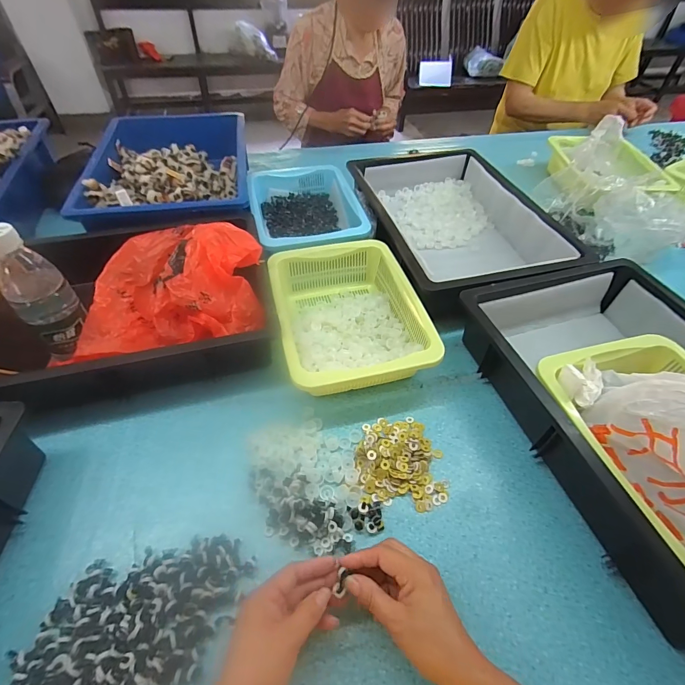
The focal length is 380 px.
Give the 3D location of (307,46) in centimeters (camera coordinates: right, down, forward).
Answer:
(-11.2, -95.0, 120.5)

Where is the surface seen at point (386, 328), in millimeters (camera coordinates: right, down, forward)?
(70, -23, 595)

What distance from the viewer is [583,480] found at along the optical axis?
40.5cm

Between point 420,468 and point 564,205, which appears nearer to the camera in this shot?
point 420,468

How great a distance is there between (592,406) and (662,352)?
0.167 meters

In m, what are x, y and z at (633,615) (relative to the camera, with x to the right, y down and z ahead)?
(0.292, 0.273, 0.376)

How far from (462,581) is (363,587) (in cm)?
12.2

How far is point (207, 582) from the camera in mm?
373

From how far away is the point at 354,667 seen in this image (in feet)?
1.115

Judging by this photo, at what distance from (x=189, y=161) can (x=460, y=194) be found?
0.661 meters

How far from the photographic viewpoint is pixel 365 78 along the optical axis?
124.9 centimetres

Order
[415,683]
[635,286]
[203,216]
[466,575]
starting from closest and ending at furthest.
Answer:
[415,683]
[466,575]
[635,286]
[203,216]

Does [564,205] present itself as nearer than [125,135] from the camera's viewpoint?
Yes

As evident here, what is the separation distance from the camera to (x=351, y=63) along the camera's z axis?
1217 millimetres

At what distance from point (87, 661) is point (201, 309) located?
38.9 centimetres

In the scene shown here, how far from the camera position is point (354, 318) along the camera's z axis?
606mm

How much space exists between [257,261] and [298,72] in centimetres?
101.6

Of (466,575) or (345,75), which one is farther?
(345,75)

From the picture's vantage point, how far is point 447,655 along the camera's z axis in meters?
0.294

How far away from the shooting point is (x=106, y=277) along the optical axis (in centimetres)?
55.1

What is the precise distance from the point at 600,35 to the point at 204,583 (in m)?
1.889

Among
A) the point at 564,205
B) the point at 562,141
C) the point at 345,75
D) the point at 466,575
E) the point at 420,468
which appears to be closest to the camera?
the point at 466,575

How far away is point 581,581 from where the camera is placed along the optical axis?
394 mm
